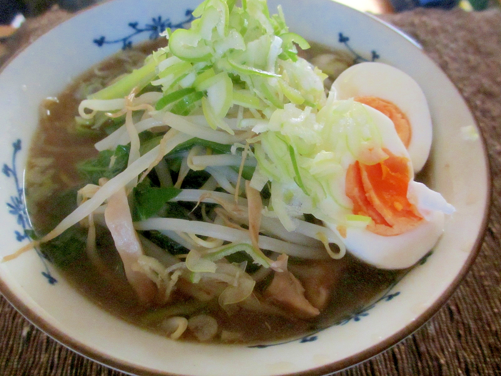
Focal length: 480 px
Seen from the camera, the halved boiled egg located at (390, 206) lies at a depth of 15.5 centimetres.
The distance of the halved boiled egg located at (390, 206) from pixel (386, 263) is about 2.0 centimetres.
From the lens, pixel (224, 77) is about 14.6 centimetres away.
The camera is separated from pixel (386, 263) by 16.0 centimetres.
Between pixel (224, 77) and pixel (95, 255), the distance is 7.6 centimetres.
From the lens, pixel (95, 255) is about 16.5 centimetres away.
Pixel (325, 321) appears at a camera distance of 15.5 centimetres.
